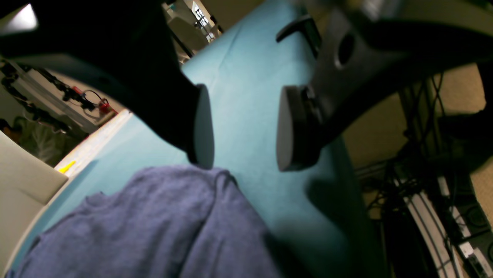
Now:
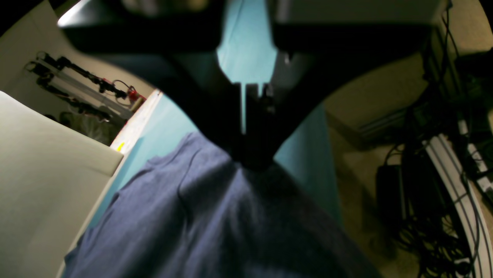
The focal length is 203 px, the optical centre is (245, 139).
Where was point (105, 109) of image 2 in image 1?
[65, 118]
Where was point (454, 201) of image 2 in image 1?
[437, 268]
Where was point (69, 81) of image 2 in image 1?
[32, 84]
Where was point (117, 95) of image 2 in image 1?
[83, 106]
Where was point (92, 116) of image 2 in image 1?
[47, 125]
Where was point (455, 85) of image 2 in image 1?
[436, 145]
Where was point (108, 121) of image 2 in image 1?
[65, 132]
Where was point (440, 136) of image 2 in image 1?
[422, 194]
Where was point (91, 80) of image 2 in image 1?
[56, 86]
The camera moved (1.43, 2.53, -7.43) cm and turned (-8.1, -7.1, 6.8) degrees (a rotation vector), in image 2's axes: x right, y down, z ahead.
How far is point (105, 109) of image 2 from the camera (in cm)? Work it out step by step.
Same point in image 1: (65, 118)
Lens distortion: small
Without the rotation = (65, 118) rotated by (8.1, 7.1, -6.8) degrees = (101, 110)
Shift in x = 101 - 105 = -4 px, too small to triangulate
Depth by eye ≈ 176.7 cm
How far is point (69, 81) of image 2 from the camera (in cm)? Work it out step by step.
Same point in image 1: (32, 84)
Lens distortion: small
Without the rotation = (32, 84) rotated by (8.1, 7.1, -6.8) degrees = (66, 83)
Shift in x = 66 - 69 = -3 px, too small to triangulate
Depth by eye ≈ 160.7 cm
